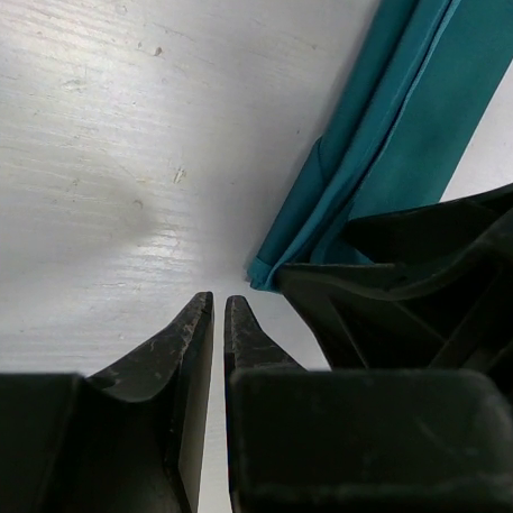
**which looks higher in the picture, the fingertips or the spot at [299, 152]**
In the picture, the spot at [299, 152] appears higher than the fingertips.

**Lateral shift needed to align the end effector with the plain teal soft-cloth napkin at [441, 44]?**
0.100 meters to the right or so.

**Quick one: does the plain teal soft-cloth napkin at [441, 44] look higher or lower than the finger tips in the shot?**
In the shot, the plain teal soft-cloth napkin at [441, 44] appears higher than the finger tips.

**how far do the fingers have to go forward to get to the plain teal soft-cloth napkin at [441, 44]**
0.122 meters.

